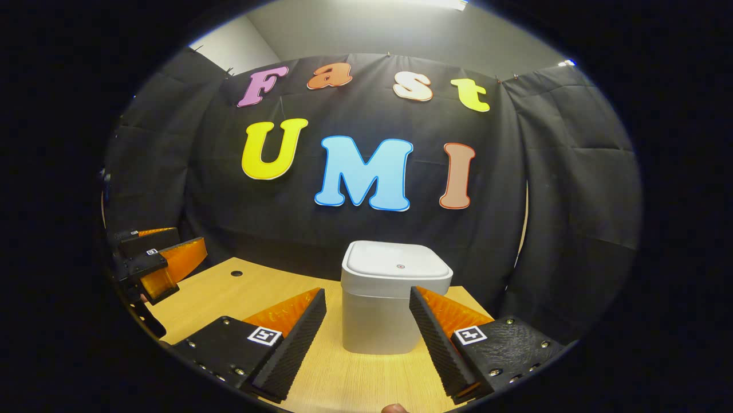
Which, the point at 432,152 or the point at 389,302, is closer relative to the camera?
the point at 389,302

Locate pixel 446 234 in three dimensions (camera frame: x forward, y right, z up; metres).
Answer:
(0.709, 0.326, -0.101)

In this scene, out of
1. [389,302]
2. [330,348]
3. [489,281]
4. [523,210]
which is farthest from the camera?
[489,281]

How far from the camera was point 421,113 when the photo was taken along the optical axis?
0.629 m

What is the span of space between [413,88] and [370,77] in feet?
0.680

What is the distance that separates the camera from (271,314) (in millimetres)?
88

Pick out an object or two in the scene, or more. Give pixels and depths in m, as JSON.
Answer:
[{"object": "white desktop garbage bin", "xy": [389, 304], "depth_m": 0.281}, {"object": "lid", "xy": [396, 265], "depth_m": 0.310}, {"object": "wooden table", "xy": [228, 298], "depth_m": 0.395}]

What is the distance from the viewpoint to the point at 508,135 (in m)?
0.603

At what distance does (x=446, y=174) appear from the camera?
2.142 ft

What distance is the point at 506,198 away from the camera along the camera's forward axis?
642 mm

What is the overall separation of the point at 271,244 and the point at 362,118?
27.71 inches

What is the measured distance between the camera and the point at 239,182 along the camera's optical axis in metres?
0.637

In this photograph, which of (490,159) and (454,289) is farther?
(454,289)

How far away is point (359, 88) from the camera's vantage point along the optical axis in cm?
62.0

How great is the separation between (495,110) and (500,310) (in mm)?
1138

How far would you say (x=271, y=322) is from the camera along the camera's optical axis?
0.078m

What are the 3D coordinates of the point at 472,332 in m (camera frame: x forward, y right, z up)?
(0.061, 0.052, -0.068)

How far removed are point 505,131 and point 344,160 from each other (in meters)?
0.778
